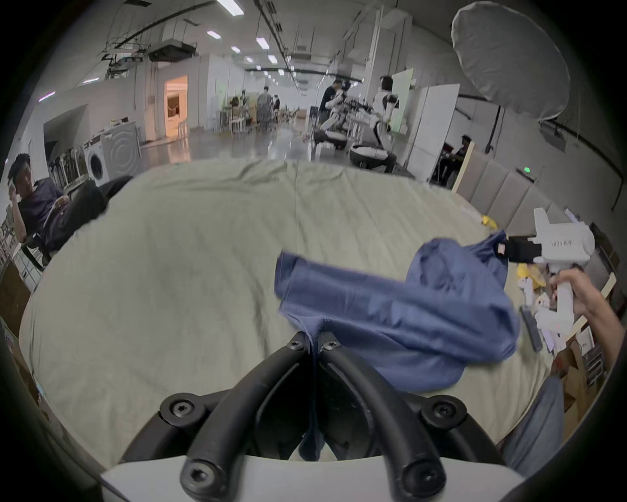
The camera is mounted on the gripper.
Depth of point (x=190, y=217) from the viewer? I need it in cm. Point (x=190, y=217) sits about 40.1 cm away.
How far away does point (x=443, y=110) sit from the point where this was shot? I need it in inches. Somewhere near 67.8 in.
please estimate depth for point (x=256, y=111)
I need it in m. 4.386 m, roughly.
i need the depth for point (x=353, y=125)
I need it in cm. Roughly 331.4 cm from the viewpoint.
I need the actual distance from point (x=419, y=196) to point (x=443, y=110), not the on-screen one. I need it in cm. Approximately 247.2 cm.
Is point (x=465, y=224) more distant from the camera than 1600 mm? no
